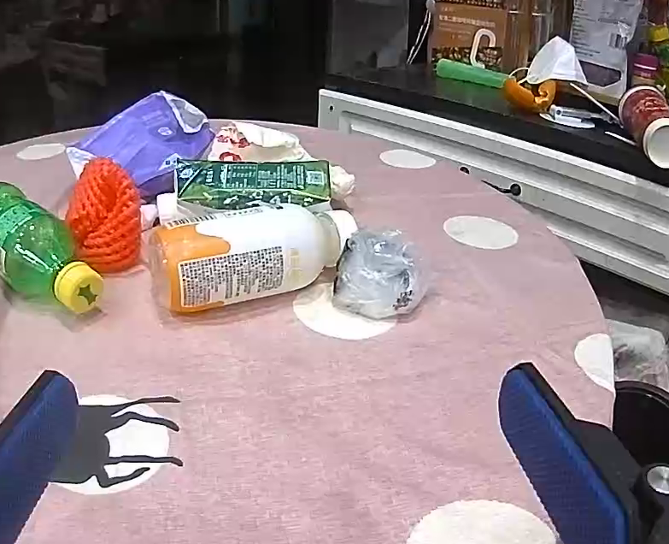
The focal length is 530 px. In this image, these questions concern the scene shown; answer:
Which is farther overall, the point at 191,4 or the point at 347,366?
the point at 191,4

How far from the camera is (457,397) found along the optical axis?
289 millimetres

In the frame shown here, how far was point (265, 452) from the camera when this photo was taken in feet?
0.810

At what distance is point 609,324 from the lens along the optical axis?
2.439ft

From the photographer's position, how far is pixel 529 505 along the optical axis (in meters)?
0.223

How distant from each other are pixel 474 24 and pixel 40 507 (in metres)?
1.096

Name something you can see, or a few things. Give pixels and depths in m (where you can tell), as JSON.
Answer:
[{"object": "orange net", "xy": [106, 214]}, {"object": "green bottle", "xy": [27, 244], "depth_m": 0.308}, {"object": "crumpled clear wrapper", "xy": [378, 274]}, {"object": "green carton", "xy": [254, 181], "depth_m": 0.383}, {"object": "purple pack", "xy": [147, 137], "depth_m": 0.509}]

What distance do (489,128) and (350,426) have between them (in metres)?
0.652

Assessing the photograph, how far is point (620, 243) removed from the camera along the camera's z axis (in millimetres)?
691

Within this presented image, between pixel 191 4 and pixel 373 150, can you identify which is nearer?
pixel 373 150

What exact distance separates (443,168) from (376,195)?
0.445 feet

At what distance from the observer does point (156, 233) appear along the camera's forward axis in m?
0.317

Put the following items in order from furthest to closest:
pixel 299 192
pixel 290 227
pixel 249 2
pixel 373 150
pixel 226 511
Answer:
pixel 249 2 → pixel 373 150 → pixel 299 192 → pixel 290 227 → pixel 226 511

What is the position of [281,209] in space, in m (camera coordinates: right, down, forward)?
(-0.035, -0.041, 0.350)

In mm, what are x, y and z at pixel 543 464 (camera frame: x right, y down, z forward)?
(43, 40, 97)

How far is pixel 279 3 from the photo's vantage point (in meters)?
1.412

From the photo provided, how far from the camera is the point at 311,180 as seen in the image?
0.390 meters

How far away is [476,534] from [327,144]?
562mm
